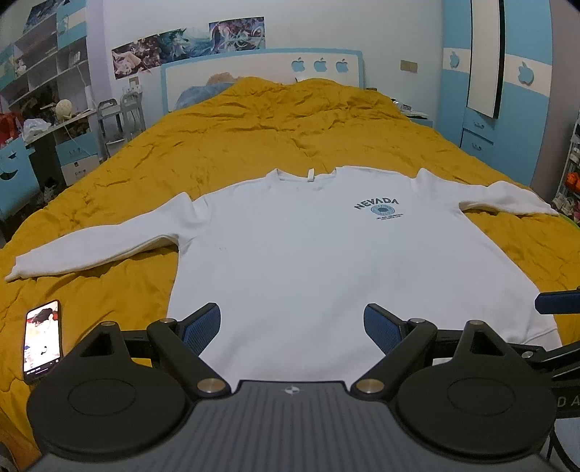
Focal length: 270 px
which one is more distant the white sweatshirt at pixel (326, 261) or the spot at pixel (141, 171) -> the spot at pixel (141, 171)
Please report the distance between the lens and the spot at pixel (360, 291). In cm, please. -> 30.3 cm
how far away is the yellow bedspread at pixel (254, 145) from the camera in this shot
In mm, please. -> 881 mm
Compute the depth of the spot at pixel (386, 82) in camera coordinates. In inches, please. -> 72.0 in
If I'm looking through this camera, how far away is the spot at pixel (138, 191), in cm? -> 60.7 cm
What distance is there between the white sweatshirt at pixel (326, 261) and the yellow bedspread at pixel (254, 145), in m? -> 0.658 m
